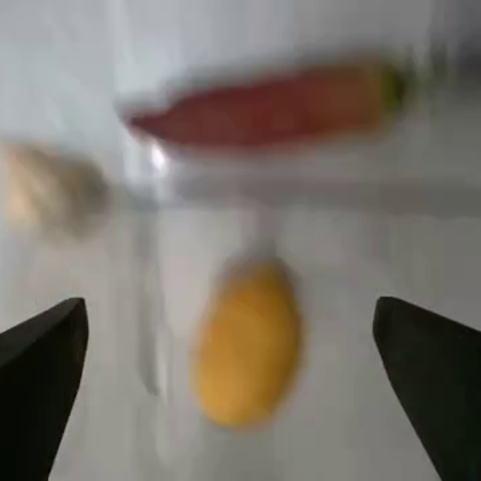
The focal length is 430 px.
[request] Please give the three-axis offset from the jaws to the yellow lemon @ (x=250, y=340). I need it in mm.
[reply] Right: 18 mm, down: 59 mm, forward: 84 mm
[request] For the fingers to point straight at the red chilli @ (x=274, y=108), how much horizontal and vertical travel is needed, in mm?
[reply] Right: 28 mm, up: 46 mm
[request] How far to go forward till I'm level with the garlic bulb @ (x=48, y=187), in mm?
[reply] 156 mm
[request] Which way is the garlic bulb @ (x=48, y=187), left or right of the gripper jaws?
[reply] Left
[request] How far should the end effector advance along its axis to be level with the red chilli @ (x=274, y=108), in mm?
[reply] 112 mm
